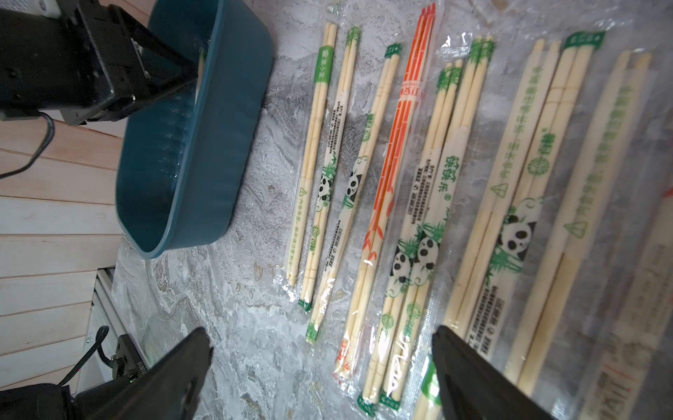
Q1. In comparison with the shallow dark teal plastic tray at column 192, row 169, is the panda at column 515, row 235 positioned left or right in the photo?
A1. Right

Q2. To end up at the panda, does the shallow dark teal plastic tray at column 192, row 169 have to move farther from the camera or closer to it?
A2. Closer

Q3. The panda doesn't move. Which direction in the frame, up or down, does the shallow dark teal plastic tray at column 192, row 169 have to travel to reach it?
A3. Down

